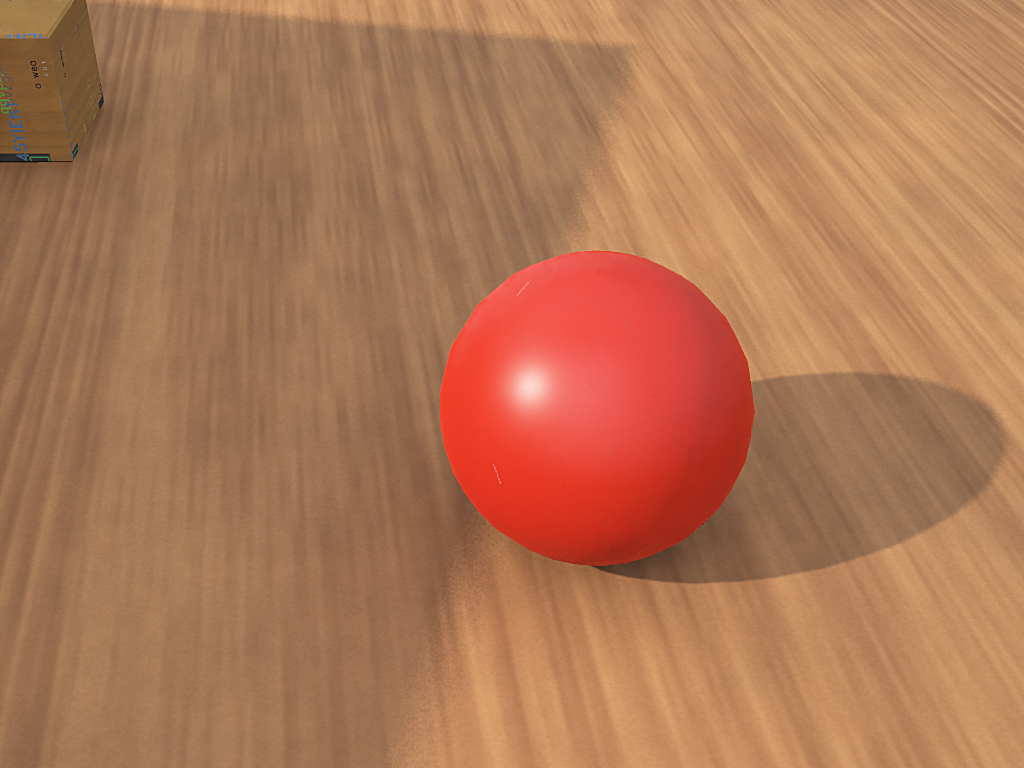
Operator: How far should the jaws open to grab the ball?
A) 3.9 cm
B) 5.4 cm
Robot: B)
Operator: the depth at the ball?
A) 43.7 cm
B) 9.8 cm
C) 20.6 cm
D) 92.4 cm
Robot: C)
